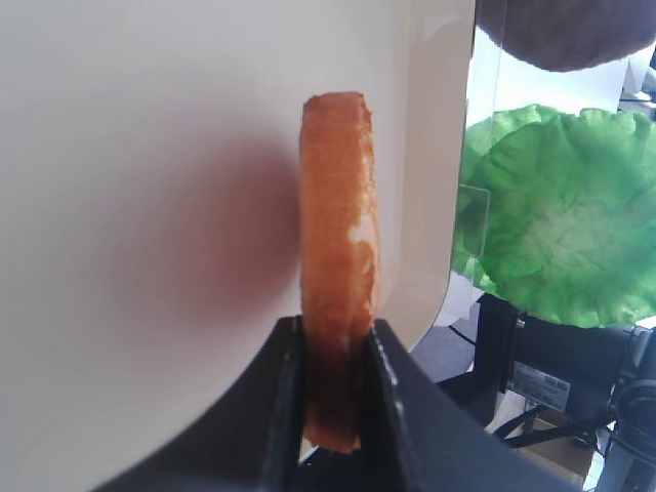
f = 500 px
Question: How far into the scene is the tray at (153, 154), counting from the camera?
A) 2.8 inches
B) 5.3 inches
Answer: B

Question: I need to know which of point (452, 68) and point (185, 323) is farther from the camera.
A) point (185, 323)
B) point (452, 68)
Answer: B

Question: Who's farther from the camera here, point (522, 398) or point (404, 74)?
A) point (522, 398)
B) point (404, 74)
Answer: A

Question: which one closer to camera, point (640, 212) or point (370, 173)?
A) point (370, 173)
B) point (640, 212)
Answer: A

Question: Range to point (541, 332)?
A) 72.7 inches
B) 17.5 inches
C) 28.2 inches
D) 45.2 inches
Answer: B

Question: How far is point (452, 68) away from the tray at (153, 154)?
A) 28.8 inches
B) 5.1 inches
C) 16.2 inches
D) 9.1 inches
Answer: B

